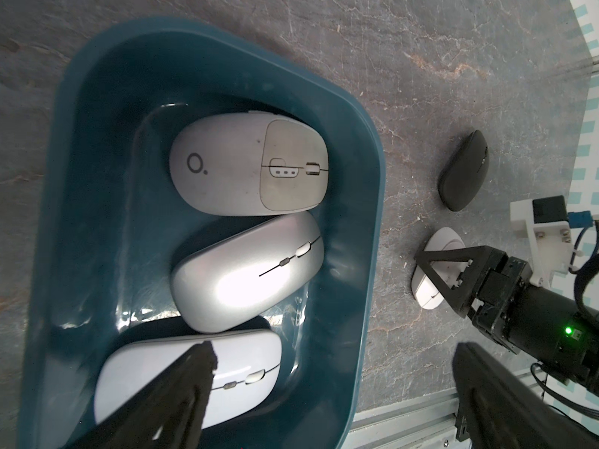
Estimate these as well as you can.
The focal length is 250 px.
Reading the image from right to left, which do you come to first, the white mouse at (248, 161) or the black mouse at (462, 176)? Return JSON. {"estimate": "the black mouse"}
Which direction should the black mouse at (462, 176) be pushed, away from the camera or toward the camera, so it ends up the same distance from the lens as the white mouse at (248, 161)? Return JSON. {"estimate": "toward the camera"}
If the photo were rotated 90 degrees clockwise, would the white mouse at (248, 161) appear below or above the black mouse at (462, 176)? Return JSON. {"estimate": "above"}
